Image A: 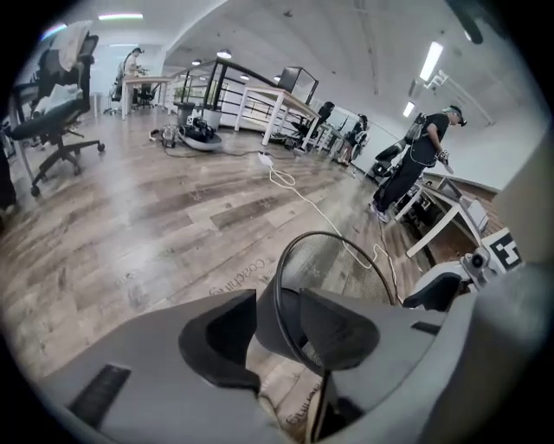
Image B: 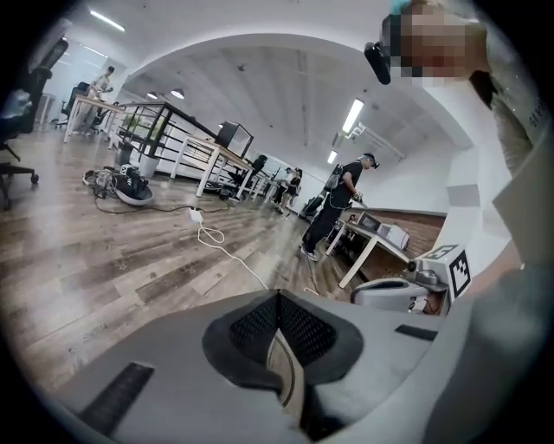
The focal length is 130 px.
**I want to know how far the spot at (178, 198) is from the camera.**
125.7 centimetres.

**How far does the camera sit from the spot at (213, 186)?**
223.6 centimetres.

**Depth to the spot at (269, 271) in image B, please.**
103.1 centimetres.

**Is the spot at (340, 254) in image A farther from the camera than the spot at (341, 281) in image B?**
No.

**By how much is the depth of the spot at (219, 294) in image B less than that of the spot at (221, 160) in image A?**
31.5 centimetres.

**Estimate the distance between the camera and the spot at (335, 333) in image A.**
6.3 centimetres.

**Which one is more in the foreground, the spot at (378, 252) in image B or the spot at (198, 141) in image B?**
The spot at (198, 141) in image B.

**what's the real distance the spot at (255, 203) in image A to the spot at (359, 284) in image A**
67.6 centimetres.

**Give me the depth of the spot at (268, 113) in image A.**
229.2 centimetres.

